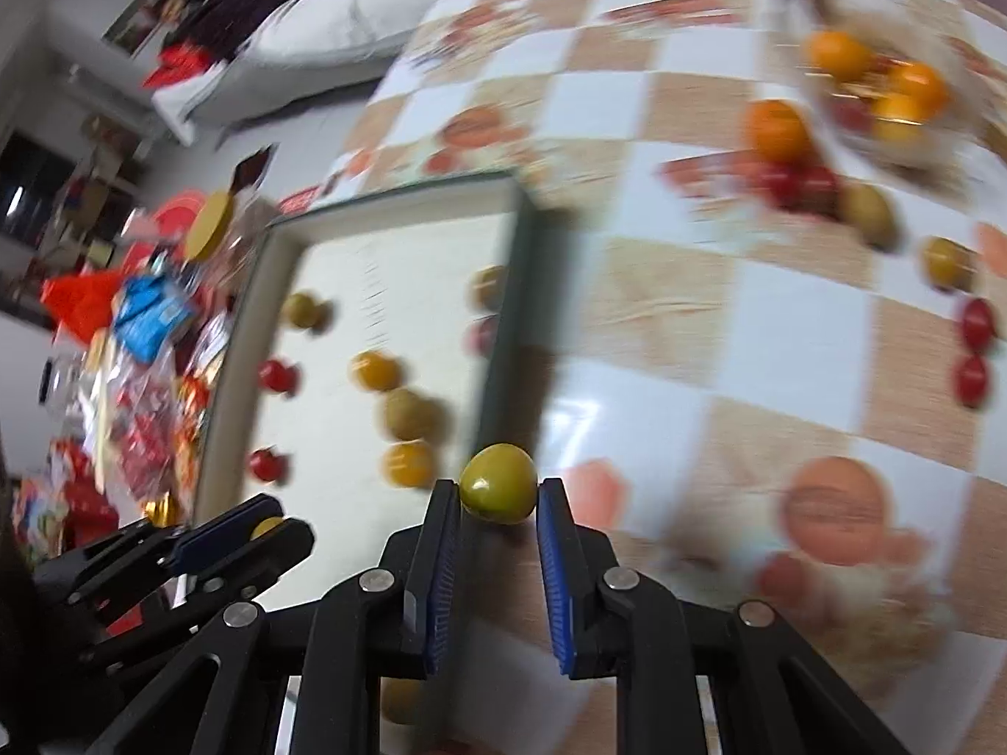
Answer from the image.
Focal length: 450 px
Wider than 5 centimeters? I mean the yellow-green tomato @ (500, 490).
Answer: No
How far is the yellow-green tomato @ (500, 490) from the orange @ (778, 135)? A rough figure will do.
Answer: Somewhere around 19 centimeters.
